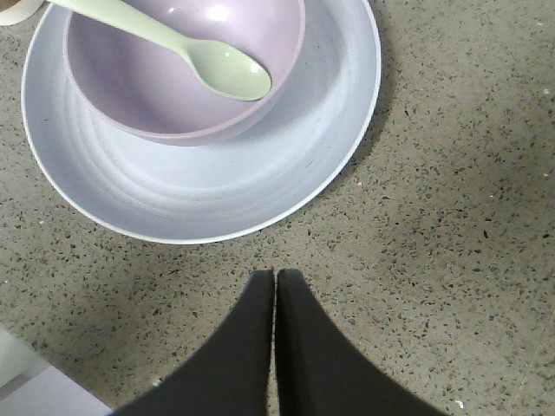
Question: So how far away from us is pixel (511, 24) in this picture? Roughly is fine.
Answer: Approx. 0.29 m

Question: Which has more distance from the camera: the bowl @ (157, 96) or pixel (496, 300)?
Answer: The bowl @ (157, 96)

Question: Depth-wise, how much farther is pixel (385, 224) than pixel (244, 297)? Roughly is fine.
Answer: Approx. 0.16 m

